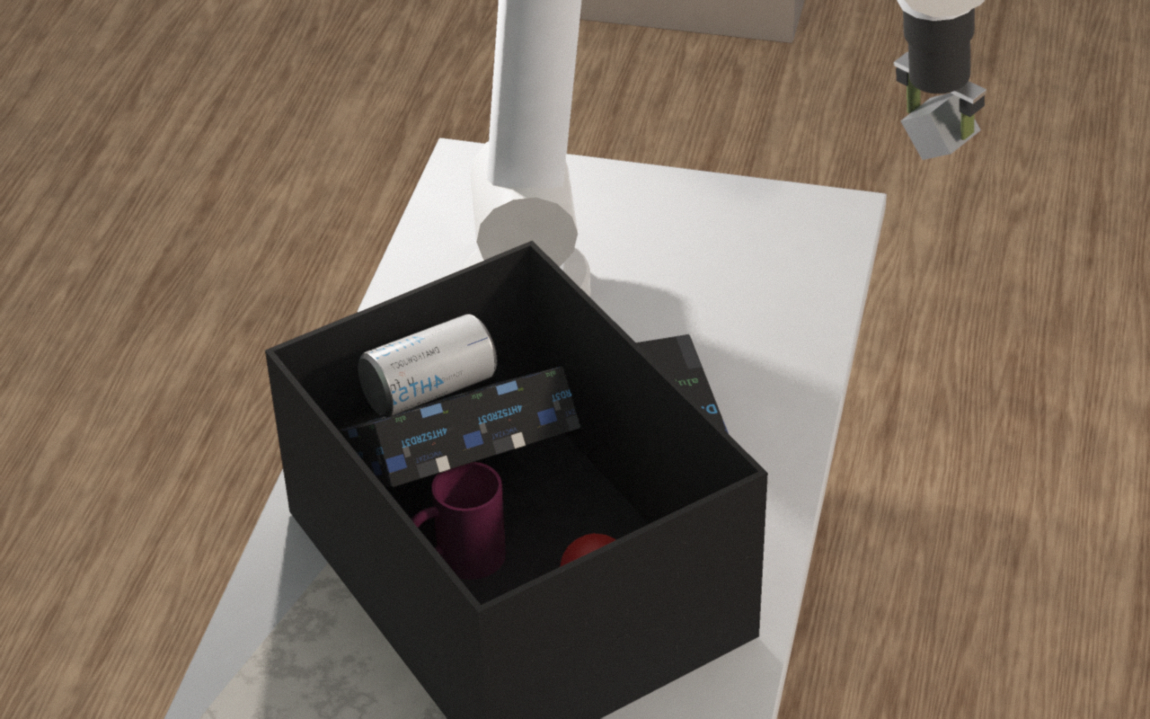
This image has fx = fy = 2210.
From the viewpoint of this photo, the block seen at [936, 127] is two hundred thirty-seven centimetres away.
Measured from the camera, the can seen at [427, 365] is two hundred eleven centimetres away.
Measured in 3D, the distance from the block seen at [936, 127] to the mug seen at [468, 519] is sixty-eight centimetres.
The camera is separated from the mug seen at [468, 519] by two hundred twelve centimetres.
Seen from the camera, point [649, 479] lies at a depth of two hundred eighteen centimetres.
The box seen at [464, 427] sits two hundred ten centimetres from the camera.
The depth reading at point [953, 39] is two hundred twenty-eight centimetres.
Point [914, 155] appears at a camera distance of three hundred eighty centimetres.
